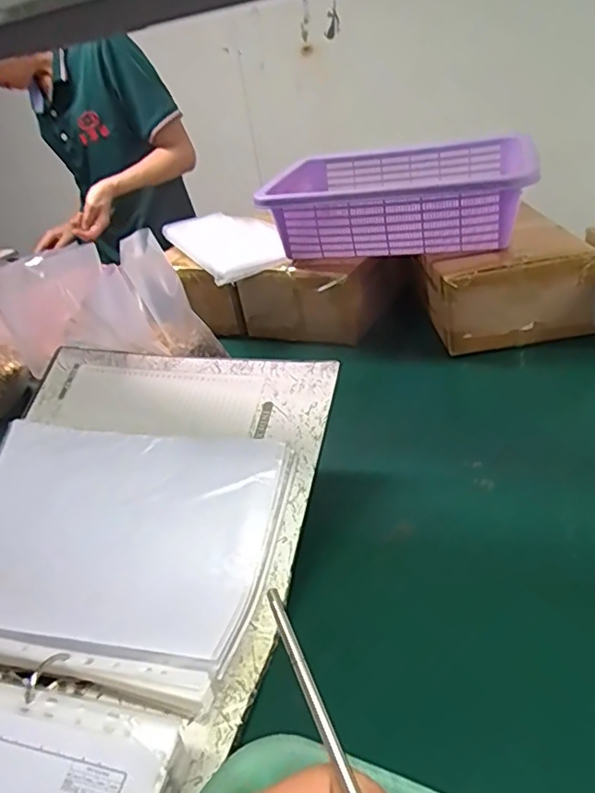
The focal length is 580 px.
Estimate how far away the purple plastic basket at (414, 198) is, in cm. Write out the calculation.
Endpoints: (255, 201), (539, 171)
Actual span ≈ 43.0 cm
Span in the image = √((539 − 255)² + (201 − 171)²) = 286 px
Distance from the camera = focal length × actual span / span in the image = 580 × 43.0 / 286 = 87.2 cm
